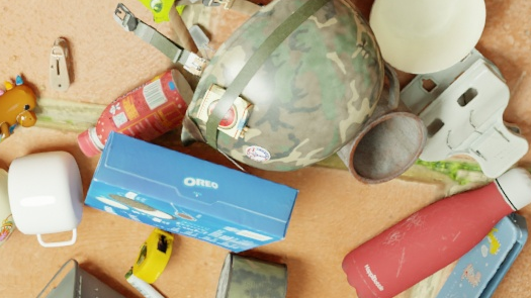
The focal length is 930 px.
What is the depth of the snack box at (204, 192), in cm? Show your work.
Opposite edges: (95, 167), (288, 227)
Actual span ~ 21.8 cm
Span in pixels = sqrt((288 - 95)**2 + (227 - 167)**2) = 202 px
Distance = focal length * actual span / span in pixels = 930 * 21.8 / 202 = 100.4 cm
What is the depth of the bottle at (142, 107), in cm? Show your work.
Opposite edges: (80, 148), (191, 88)
Actual span ~ 14.2 cm
Span in pixels = sqrt((191 - 80)**2 + (148 - 88)**2) = 126 px
Distance = focal length * actual span / span in pixels = 930 * 14.2 / 126 = 104.8 cm
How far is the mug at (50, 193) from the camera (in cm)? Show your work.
Opposite edges: (45, 152), (45, 247)
Actual span ~ 11.1 cm
Span in pixels = 247 - 152 = 95 px
Distance = focal length * actual span / span in pixels = 930 * 11.1 / 95 = 108.7 cm
